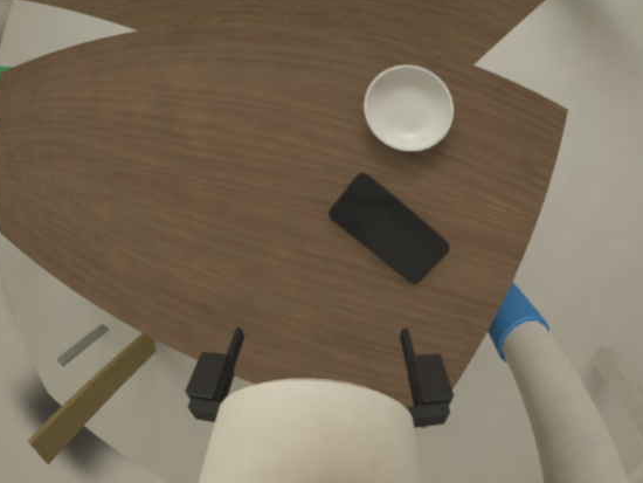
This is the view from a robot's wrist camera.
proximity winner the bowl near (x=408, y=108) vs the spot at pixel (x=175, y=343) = The bowl near (x=408, y=108).
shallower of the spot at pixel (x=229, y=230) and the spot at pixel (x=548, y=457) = The spot at pixel (x=548, y=457).
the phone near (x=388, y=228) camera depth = 35.3 centimeters.
